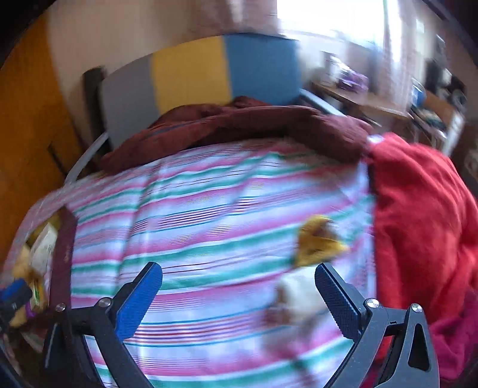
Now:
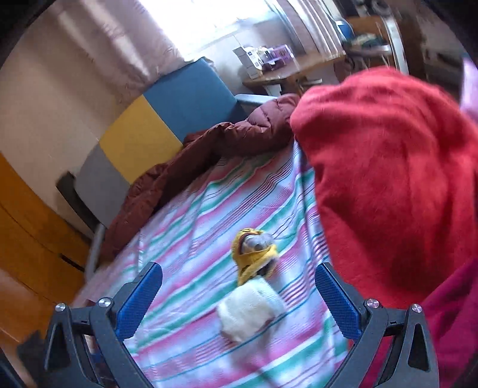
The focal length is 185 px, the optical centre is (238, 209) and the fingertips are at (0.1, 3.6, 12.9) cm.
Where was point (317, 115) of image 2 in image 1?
[400, 160]
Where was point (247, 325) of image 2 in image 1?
[316, 309]
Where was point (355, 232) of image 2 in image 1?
[400, 261]
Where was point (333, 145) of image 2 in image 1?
[404, 191]
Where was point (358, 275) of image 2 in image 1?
[397, 293]
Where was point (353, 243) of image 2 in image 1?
[398, 268]
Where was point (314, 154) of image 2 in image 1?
[387, 187]
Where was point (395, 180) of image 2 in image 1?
[436, 241]
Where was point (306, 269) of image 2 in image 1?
[356, 272]
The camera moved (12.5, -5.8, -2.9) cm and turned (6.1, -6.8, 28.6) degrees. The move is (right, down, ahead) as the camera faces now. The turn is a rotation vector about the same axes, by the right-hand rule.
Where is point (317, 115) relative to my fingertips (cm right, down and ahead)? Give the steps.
Match in image 1: (400, 160)
Lens distortion: too large to triangulate
Estimated depth ≈ 23.6 cm
Right of the camera ≈ 12.1 cm
Down from the camera ≈ -14.4 cm
Offset = (right, down, depth) − fingertips = (12.1, -14.4, 23.6) − (0.1, 3.6, 12.9) = (12.0, -18.0, 10.7) cm
Is that point where the fingertips would close? no
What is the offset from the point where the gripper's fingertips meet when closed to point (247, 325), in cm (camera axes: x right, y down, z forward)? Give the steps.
Match in image 1: (316, 309)
Lens distortion: too large to triangulate
Estimated depth ≈ 16.3 cm
Right of the camera ≈ 0.9 cm
Down from the camera ≈ 12.1 cm
Offset = (right, down, depth) − fingertips = (0.9, 12.1, 16.3) − (0.1, 3.6, 12.9) = (0.8, 8.5, 3.4) cm
Is that point where the fingertips would close? no
